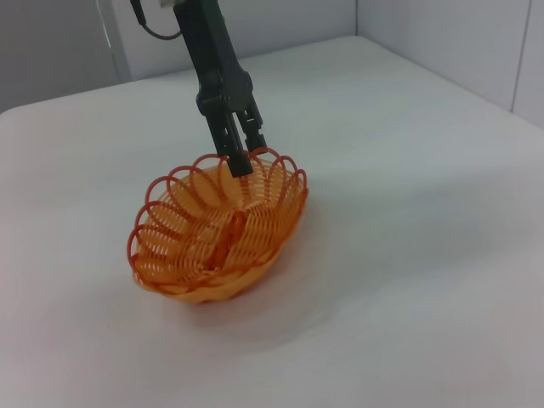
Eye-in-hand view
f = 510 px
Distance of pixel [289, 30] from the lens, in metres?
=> 0.88 metres or so.
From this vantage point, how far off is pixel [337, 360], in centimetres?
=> 33 centimetres.
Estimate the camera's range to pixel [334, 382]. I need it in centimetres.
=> 32 centimetres, roughly.
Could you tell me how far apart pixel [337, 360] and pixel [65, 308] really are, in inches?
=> I'd say 8 inches.
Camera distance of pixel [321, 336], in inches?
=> 14 inches from the camera.
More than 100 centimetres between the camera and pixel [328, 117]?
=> No.
